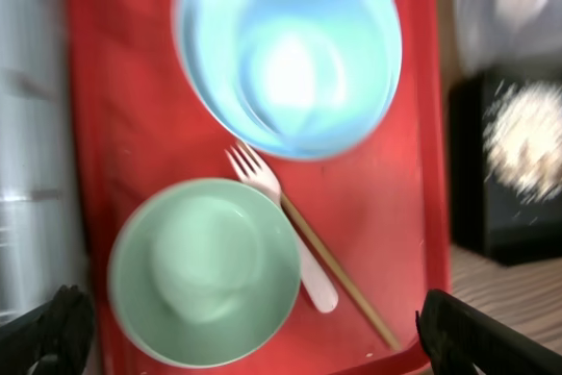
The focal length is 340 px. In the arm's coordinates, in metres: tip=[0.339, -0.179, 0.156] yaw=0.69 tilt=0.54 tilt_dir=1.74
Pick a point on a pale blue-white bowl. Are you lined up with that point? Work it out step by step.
Pale blue-white bowl: pixel (290, 60)
Spot straight below the gripper: (193, 235)
Error right in the picture ≈ 0.076 m
Error up in the picture ≈ 0.138 m
Picture right, in the arm's axes = (cos(yaw), sin(yaw)) = (cos(0.69), sin(0.69)) = (0.771, 0.637)
Picture up, in the arm's axes = (-sin(yaw), cos(yaw)) = (-0.637, 0.771)
Move = error right × picture right + error up × picture up = 0.076 × (0.771, 0.637) + 0.138 × (-0.637, 0.771) = (-0.029, 0.155) m
Target = tip + move = (0.339, -0.179) + (-0.029, 0.155) = (0.310, -0.024) m
Length of the move = √((-0.029)² + 0.155²) = 0.158 m
Lined up (within 0.02 m)? 0.158 ≥ 0.02, so no
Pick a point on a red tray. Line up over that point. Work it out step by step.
Red tray: pixel (368, 198)
Spot straight below the gripper: (193, 235)
Error right in the picture ≈ 0.154 m
Error up in the picture ≈ 0.027 m
Picture right, in the arm's axes = (cos(yaw), sin(yaw)) = (cos(0.69), sin(0.69)) = (0.771, 0.637)
Picture up, in the arm's axes = (-sin(yaw), cos(yaw)) = (-0.637, 0.771)
Move = error right × picture right + error up × picture up = 0.154 × (0.771, 0.637) + 0.027 × (-0.637, 0.771) = (0.102, 0.119) m
Target = tip + move = (0.339, -0.179) + (0.102, 0.119) = (0.441, -0.060) m
Length of the move = √(0.102² + 0.119²) = 0.157 m
Lined up before moving (within 0.02 m)? 0.157 ≥ 0.02, so no
